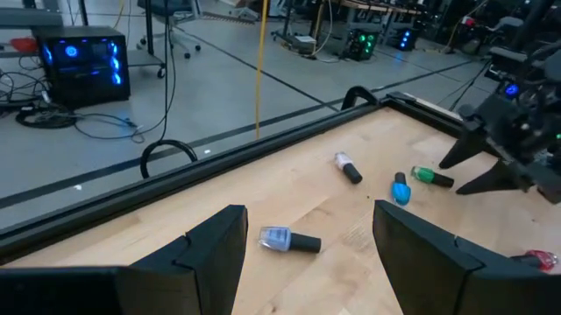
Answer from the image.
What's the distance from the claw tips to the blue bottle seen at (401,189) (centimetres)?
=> 32.0 centimetres
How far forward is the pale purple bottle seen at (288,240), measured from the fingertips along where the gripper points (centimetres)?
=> 14.3 centimetres
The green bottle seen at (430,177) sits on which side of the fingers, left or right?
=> Right
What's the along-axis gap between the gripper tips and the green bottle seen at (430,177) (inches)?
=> 12.2 inches
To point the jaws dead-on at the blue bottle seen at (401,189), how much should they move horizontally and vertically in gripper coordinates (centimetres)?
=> Right by 15.3 centimetres, then down by 11.5 centimetres
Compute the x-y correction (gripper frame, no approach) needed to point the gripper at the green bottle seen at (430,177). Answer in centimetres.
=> Right by 21.9 centimetres, then down by 11.9 centimetres
